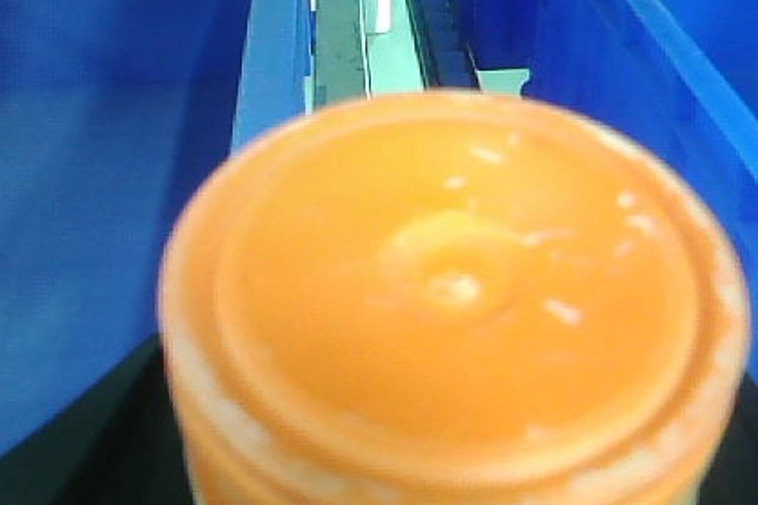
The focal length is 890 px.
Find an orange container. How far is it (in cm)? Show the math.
Position in the image: (453, 316)
Opposite edges: (166, 349), (746, 349)
Span in pixels = 746 - 166 = 580 px
Physical span ≈ 5.1 cm
Depth = focal length × physical span / span in pixels = 890 × 5.1 / 580 = 7.8 cm
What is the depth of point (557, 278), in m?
0.082
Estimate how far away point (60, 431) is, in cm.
8.8
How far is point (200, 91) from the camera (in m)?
0.596
